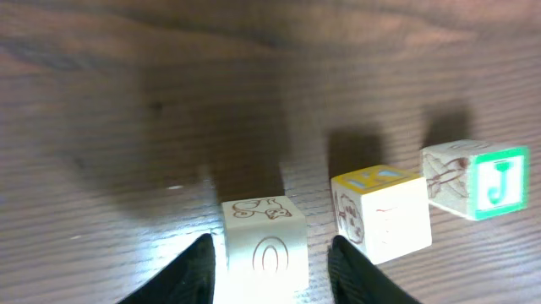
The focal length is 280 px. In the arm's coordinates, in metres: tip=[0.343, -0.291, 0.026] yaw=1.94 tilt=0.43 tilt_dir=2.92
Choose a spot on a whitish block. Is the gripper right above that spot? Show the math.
Whitish block: at (265, 222)
Where the gripper would land: (266, 244)
Error right in the image ~ 0.000 m
Error up in the image ~ 0.008 m
Image right, in the arm's axes = (cos(yaw), sin(yaw)) = (cos(1.94), sin(1.94)) = (-0.361, 0.933)
Image up, in the arm's axes = (-sin(yaw), cos(yaw)) = (-0.933, -0.361)
Move = error right * image right + error up * image up = 0.000 * (-0.361, 0.933) + 0.008 * (-0.933, -0.361) = (-0.007, -0.003) m
Goal = tip + move = (0.343, -0.291) + (-0.007, -0.003) = (0.336, -0.294) m
Distance to move = sqrt((-0.007)**2 + (-0.003)**2) = 0.008 m
Lined up (within 0.02 m)? 0.008 < 0.02, so yes
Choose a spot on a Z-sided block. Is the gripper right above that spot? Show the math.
Z-sided block: at (380, 199)
Where the gripper would land: (266, 244)
Error right in the image ~ 0.045 m
Error up in the image ~ 0.015 m
Image right, in the arm's axes = (cos(yaw), sin(yaw)) = (cos(1.94), sin(1.94)) = (-0.361, 0.933)
Image up, in the arm's axes = (-sin(yaw), cos(yaw)) = (-0.933, -0.361)
Move = error right * image right + error up * image up = 0.045 * (-0.361, 0.933) + 0.015 * (-0.933, -0.361) = (-0.030, 0.037) m
Goal = tip + move = (0.343, -0.291) + (-0.030, 0.037) = (0.313, -0.254) m
Distance to move = sqrt((-0.030)**2 + 0.037**2) = 0.048 m
Lined up (within 0.02 m)? 0.048 >= 0.02, so no
